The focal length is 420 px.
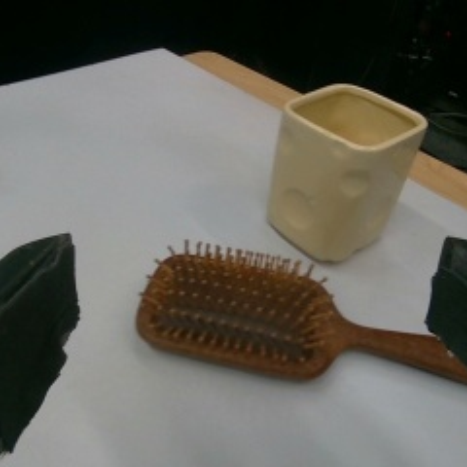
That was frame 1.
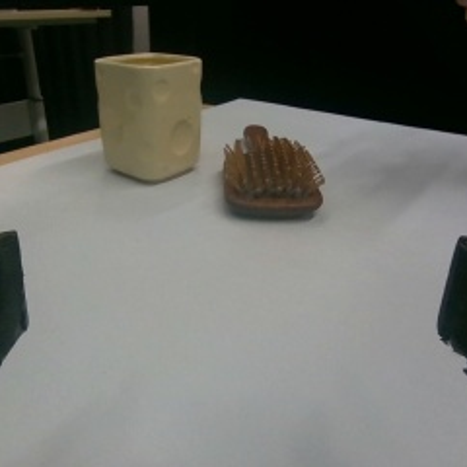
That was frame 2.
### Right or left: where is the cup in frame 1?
Right

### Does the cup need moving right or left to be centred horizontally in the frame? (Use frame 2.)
Right

